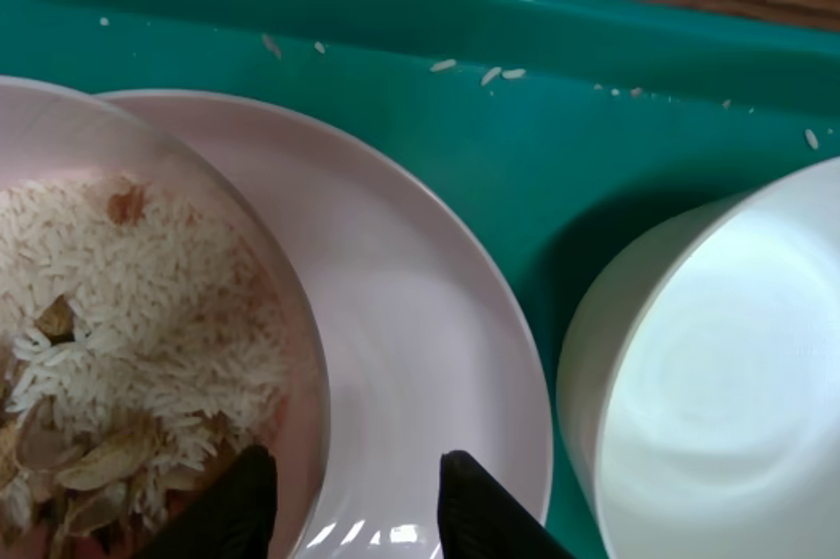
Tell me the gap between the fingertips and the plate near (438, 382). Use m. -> 0.060 meters
